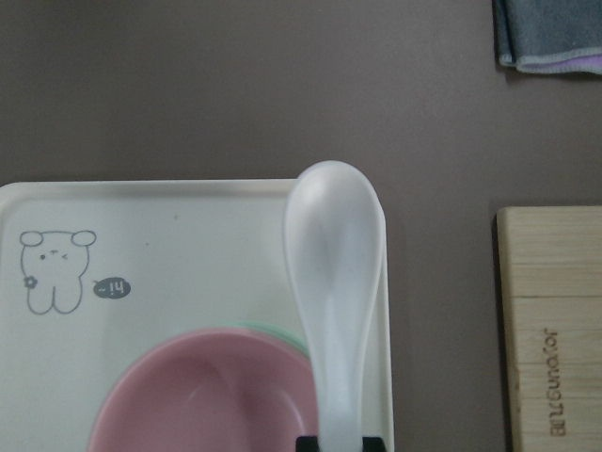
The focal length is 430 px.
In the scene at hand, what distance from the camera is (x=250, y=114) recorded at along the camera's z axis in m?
0.339

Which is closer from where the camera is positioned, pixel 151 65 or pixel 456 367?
pixel 456 367

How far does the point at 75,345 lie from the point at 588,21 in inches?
17.95

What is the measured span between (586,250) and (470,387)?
4.89 inches

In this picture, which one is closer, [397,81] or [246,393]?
[246,393]

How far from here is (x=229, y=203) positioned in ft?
1.074

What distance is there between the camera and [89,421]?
0.310 meters

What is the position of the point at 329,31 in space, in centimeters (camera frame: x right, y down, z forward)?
(2.2, -15.4, 34.6)

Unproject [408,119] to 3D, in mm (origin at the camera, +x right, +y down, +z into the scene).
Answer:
(82, -81, 334)

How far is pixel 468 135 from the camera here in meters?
0.330

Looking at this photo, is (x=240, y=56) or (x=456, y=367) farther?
(x=240, y=56)

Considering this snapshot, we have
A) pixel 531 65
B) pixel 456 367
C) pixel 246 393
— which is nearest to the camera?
pixel 246 393

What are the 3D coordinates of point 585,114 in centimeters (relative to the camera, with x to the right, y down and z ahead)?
(21.5, -8.4, 32.9)

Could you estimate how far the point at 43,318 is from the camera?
0.322 meters

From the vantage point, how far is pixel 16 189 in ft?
1.083

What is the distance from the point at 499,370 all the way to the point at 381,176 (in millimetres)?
161

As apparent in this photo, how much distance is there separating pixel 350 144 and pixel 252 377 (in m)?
0.181

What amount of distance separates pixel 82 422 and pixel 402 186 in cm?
28.8

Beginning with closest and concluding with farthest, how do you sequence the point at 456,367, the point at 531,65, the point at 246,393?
the point at 246,393 → the point at 456,367 → the point at 531,65

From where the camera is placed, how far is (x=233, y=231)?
0.324 meters

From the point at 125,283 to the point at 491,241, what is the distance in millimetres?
271

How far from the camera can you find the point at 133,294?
0.322 metres

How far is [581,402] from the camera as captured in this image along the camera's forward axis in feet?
0.936
